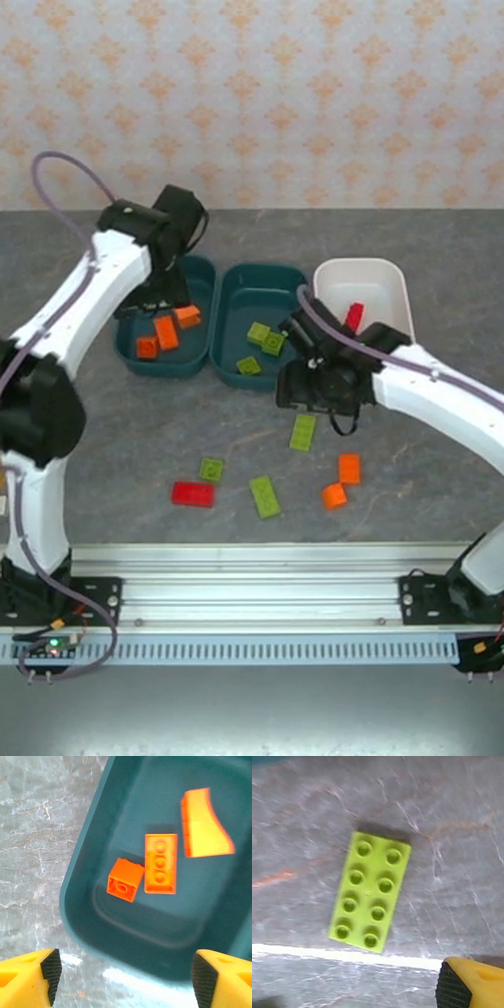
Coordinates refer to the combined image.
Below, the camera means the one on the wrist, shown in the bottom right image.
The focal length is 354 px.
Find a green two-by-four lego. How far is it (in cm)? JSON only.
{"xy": [369, 890], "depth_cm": 19.2}
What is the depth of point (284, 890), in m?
0.213
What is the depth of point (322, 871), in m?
0.207
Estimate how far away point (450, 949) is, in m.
0.197
